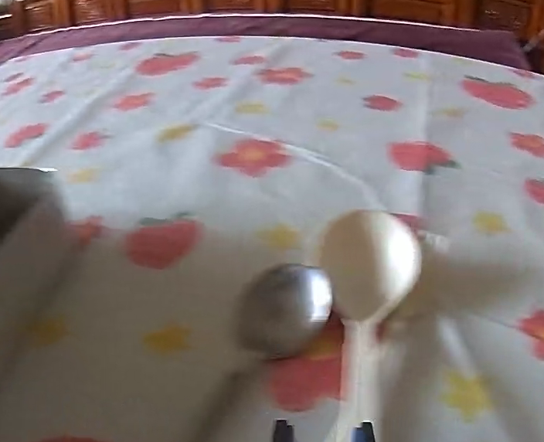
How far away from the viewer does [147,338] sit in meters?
0.231

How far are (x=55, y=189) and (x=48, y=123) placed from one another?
9.79 inches

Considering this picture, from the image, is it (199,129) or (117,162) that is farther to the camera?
(199,129)

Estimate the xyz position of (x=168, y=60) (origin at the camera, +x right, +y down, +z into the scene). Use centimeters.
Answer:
(-13.1, -20.5, 57.0)

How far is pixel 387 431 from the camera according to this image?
0.597 feet

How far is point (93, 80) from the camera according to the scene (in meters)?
0.549

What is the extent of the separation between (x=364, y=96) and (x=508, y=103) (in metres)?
0.153

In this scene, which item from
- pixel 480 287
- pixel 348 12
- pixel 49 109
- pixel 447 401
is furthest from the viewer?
pixel 348 12

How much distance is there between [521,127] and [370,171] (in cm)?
18.2

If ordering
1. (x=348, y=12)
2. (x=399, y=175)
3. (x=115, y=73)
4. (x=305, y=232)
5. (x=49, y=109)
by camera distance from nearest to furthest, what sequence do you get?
(x=305, y=232), (x=399, y=175), (x=49, y=109), (x=115, y=73), (x=348, y=12)

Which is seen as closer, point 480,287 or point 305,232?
point 480,287

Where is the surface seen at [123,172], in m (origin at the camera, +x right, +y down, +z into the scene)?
(-0.116, -0.041, 0.361)

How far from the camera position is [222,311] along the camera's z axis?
0.792ft

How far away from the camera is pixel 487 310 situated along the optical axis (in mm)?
231

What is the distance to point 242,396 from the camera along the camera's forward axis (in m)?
0.202

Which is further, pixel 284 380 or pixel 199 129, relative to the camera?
pixel 199 129

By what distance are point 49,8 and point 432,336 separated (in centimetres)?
164.0

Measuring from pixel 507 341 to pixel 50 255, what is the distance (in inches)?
9.97

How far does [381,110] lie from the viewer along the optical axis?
0.420 metres

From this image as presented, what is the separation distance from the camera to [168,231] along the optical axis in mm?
297

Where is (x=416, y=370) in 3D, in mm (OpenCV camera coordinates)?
(67, 68, 205)

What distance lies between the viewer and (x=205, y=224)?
30.0 centimetres

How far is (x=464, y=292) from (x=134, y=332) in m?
0.178
